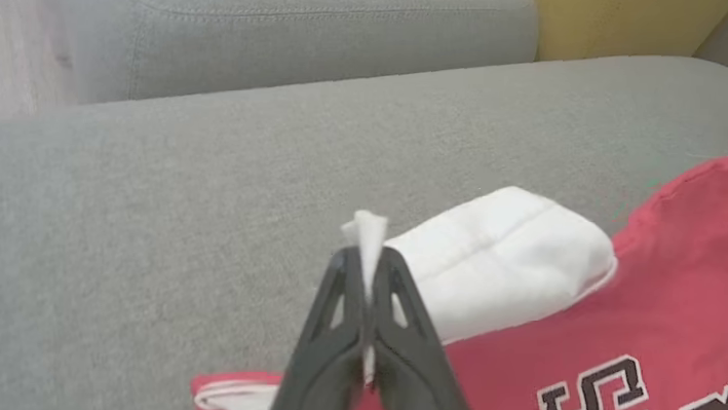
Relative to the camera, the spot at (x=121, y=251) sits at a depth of 24 cm.
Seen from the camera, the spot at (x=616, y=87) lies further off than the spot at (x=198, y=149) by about 18 cm.
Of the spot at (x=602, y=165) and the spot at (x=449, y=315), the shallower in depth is the spot at (x=449, y=315).
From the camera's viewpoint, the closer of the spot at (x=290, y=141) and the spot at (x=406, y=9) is the spot at (x=290, y=141).
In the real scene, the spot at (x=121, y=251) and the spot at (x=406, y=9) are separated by 44 cm, point to point.
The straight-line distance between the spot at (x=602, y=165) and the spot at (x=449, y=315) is 27 cm.
